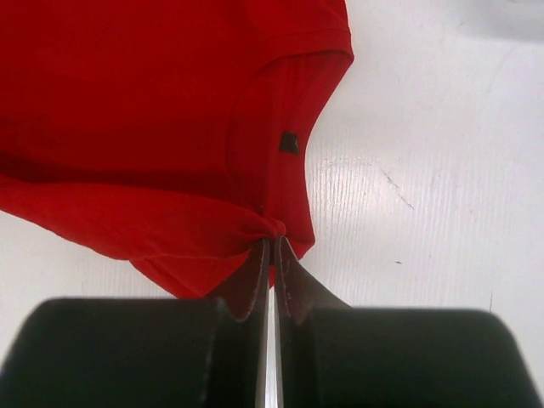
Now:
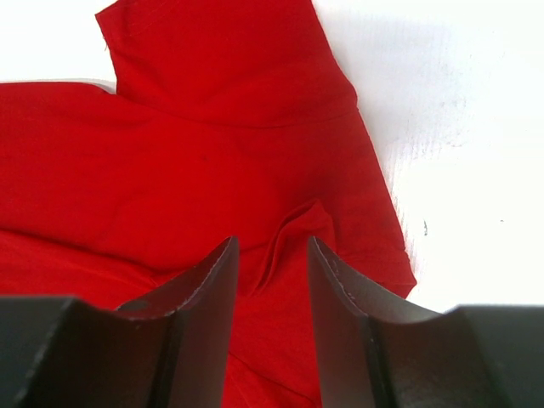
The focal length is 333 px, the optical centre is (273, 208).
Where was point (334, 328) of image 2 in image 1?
on the gripper
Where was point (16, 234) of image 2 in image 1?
out of view
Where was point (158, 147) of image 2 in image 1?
out of view
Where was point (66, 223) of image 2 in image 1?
out of view
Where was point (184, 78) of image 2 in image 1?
out of view
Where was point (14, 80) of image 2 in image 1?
out of view
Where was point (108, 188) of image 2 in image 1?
out of view
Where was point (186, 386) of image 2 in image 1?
on the gripper
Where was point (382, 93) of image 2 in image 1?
out of view
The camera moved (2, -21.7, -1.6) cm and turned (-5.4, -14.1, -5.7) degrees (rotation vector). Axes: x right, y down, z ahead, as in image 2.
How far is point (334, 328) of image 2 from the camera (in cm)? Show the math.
Same point in image 1: it moves with the camera, so can't triangulate
Estimated depth: about 8.4 cm
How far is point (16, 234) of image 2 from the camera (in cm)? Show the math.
Same point in image 1: out of view, so can't triangulate
Estimated depth: about 35.4 cm
